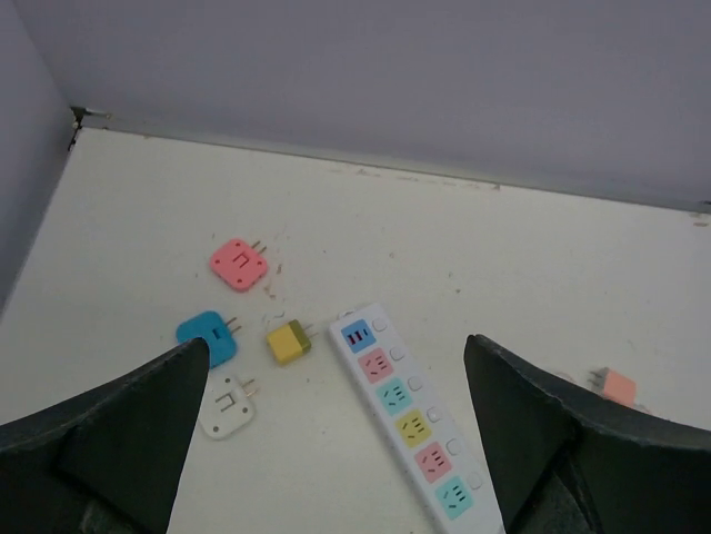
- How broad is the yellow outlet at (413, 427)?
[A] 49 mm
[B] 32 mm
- [B]
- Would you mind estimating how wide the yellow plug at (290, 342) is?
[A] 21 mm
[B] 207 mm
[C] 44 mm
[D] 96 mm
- [C]
